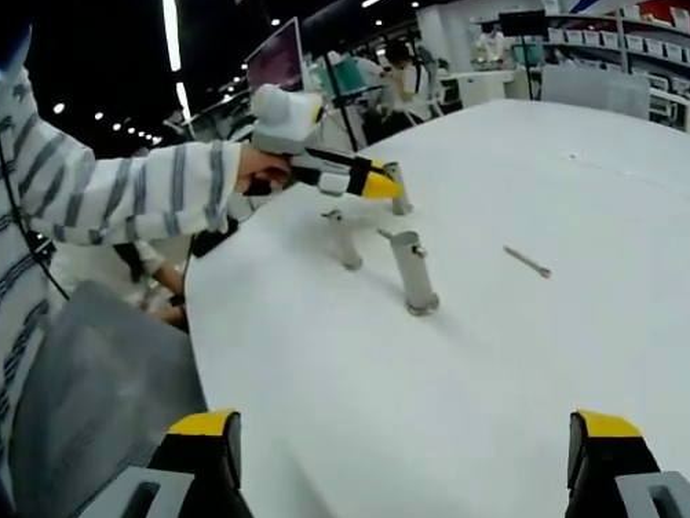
Query: What's the depth to the spot at (364, 116) (centimeters)? Use a full sentence.
Result: The spot at (364, 116) is at a depth of 237.1 cm.
Query: What's the depth to the spot at (201, 186) (centimeters)? Use a full sentence.
Result: The spot at (201, 186) is at a depth of 29.6 cm.
Query: What's the depth to the spot at (434, 223) (centimeters)? Use a full sentence.
Result: The spot at (434, 223) is at a depth of 31.6 cm.
Query: What's the depth to the spot at (412, 418) (centimeters)? Use a full sentence.
Result: The spot at (412, 418) is at a depth of 15.4 cm.
Query: What's the depth to the spot at (408, 285) (centimeters)? Use a full sentence.
Result: The spot at (408, 285) is at a depth of 20.8 cm.
Query: What's the depth to the spot at (269, 442) (centimeters)? Use a full sentence.
Result: The spot at (269, 442) is at a depth of 17.3 cm.
